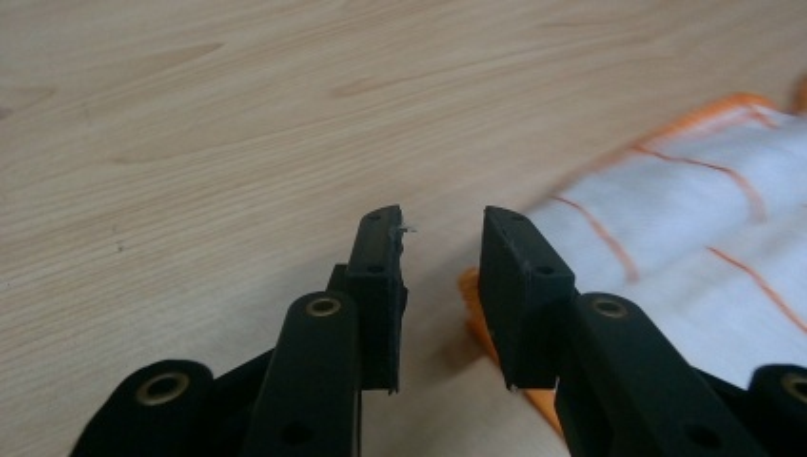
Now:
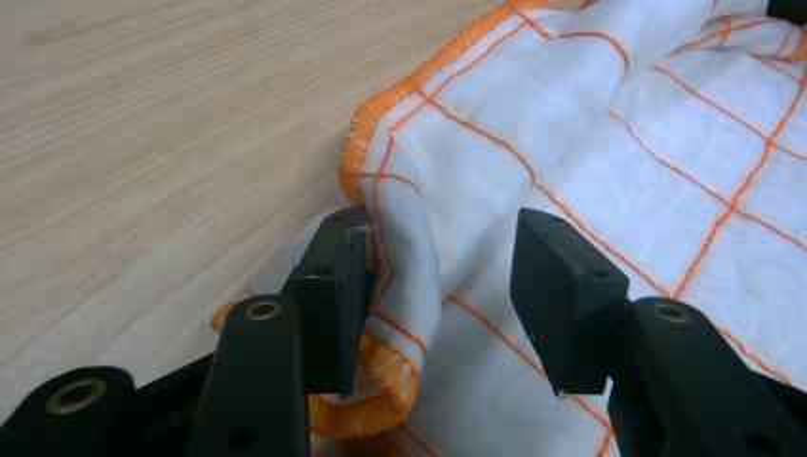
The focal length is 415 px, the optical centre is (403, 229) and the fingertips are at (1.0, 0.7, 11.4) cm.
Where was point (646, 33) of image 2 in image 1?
out of view
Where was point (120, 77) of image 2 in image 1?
[397, 128]
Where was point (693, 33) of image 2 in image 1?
out of view
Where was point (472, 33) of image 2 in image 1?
[696, 115]
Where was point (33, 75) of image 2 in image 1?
[337, 120]
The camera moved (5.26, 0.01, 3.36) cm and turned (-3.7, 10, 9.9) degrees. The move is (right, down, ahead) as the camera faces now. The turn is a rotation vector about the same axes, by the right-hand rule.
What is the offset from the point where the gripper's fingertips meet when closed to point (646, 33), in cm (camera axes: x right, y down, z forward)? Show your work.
Same point in image 1: out of view, so can't triangulate
Estimated depth ~ 15.1 cm
Right of the camera = (x - centre x) * depth / focal length = (646 - 403) * 15.1 / 415 = 8.8 cm
Down from the camera = (y - centre y) * depth / focal length = (33 - 229) * 15.1 / 415 = -7.1 cm
Offset = (right, down, depth) - fingertips = (8.8, -7.1, 15.1) - (1.0, 0.7, 11.4) = (7.8, -7.8, 3.7) cm
Between the fingers? no
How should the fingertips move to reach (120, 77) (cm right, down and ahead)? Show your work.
Same point in image 1: (397, 128)
Lens distortion: small
Without the rotation = (397, 128) rotated by (3.7, -10, -9.9) degrees = (303, 106)
Shift in x = 303 - 120 = 183 px
Pixels from centre = 303 - 403 = -100 px
Depth = (focal length * move right - pixels from centre * move ahead) / shift = (415 * 5.26 - (-100) * 3.36) / 183 = (2182.9 - (-336)) / 183 = 2518.9 / 183 = 13.8 cm
Right of the camera = (x - centre x) * depth / focal length = (120 - 403) * 13.8 / 415 = -9.4 cm
Down from the camera = (y - centre y) * depth / focal length = (77 - 229) * 13.8 / 415 = -5.1 cm
Offset = (right, down, depth) - fingertips = (-9.4, -5.1, 13.8) - (1.0, 0.7, 11.4) = (-10.4, -5.8, 2.4) cm
Between the fingers? no
